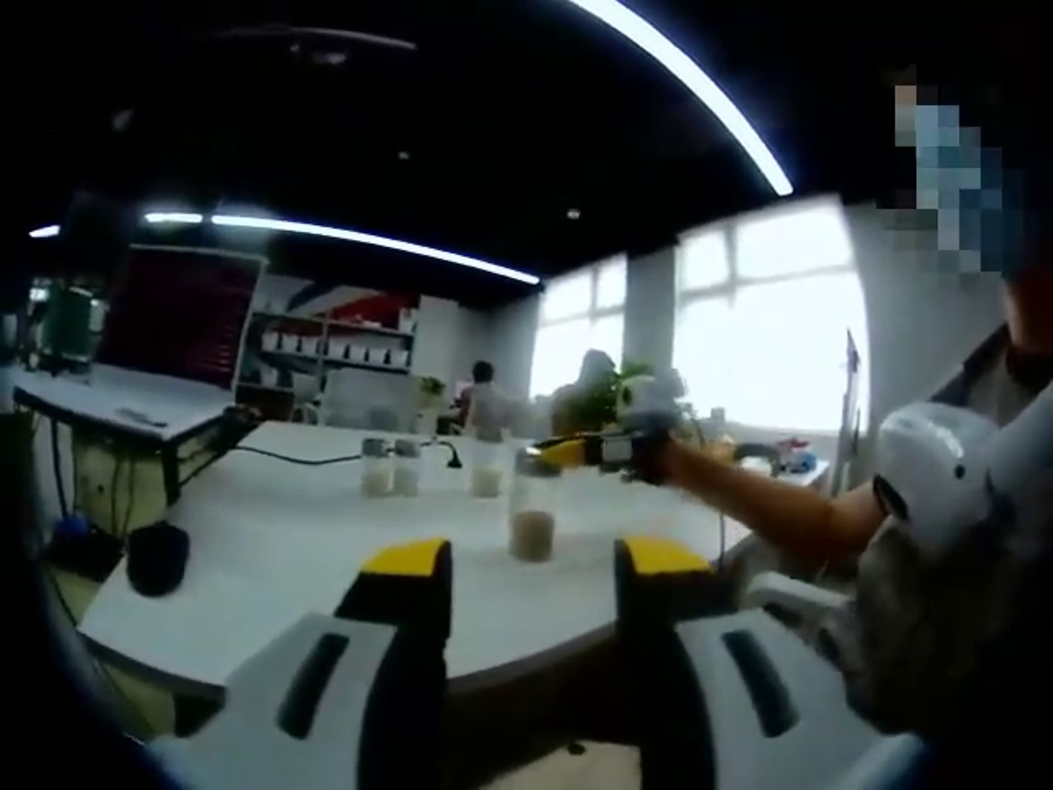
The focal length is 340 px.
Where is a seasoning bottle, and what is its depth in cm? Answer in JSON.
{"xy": [535, 484], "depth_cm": 36.0}
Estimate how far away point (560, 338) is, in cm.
440.4
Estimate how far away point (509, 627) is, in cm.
22.2
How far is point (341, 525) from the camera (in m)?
0.35
